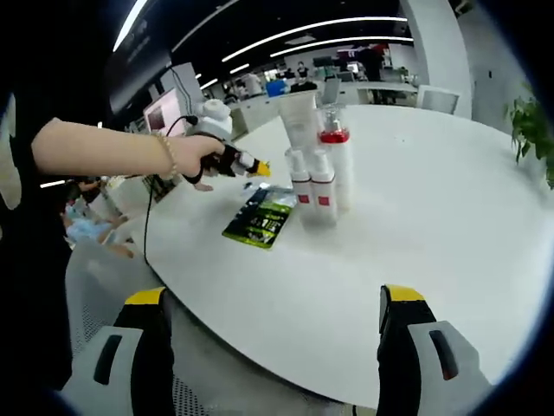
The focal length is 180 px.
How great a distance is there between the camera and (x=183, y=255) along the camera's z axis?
1.061 ft

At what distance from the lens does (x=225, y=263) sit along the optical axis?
10.94 inches

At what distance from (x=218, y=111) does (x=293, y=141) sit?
0.148m

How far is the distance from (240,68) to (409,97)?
14.651ft

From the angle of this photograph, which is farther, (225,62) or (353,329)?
(225,62)

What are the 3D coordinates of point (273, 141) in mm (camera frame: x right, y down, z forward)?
(-4, -258, 668)

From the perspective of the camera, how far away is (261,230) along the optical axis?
0.311m

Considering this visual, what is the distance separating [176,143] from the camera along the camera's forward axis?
224 mm

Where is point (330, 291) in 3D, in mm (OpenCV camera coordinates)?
(67, 98, 195)

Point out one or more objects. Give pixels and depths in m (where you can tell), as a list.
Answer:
- cable (145,235)
- round white table (433,225)
- white tube (299,117): 0.231 m
- plant (532,130)
- green-black sachet (260,217): 0.337 m
- taller red-capped bottle (336,160): 0.236 m

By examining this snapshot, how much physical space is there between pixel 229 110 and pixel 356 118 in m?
0.593

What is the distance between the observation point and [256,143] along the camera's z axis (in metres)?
0.715

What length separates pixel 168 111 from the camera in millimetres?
640

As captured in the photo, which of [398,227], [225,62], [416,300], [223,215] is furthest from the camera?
[225,62]

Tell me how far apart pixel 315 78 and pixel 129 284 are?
19.882ft

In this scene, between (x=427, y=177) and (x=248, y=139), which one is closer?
(x=427, y=177)

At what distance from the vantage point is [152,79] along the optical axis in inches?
18.02

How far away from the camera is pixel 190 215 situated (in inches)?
17.04
